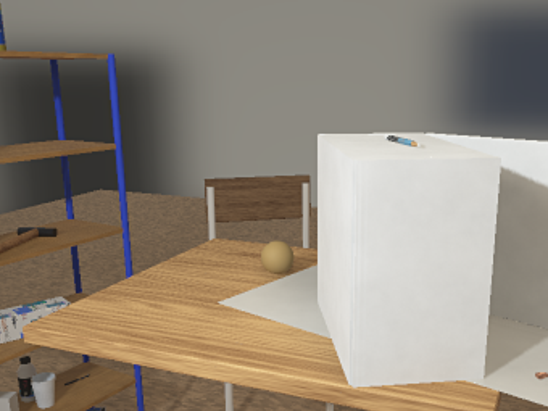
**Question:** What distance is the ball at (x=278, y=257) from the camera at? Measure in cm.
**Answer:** 122.7

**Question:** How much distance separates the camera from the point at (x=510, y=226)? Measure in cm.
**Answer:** 96.8

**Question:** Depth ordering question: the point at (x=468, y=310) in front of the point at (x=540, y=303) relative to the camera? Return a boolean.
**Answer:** True

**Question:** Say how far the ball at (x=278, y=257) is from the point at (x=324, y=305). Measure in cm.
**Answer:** 23.7

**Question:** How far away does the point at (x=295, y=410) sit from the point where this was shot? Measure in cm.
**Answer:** 235.9

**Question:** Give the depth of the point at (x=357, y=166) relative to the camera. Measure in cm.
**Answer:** 73.3

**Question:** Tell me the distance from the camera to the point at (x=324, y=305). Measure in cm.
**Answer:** 101.0

